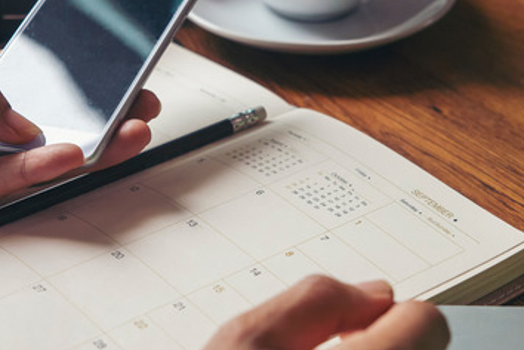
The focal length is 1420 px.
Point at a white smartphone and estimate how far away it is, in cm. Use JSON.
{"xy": [93, 40], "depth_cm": 64.3}
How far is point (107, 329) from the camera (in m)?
0.529
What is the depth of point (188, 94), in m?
0.676
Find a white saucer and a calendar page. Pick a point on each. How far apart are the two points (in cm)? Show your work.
White saucer: pixel (318, 36), depth ≈ 72.0 cm
Calendar page: pixel (188, 266), depth ≈ 55.8 cm
Difference in the image plane ≈ 12.2 cm
Depth difference = 72.0 - 55.8 = 16.2 cm
Straight-line distance = √(difference in the image plane² + depth difference²) = √(12.2² + 16.2²) = 20.3 cm
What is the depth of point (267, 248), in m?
0.567
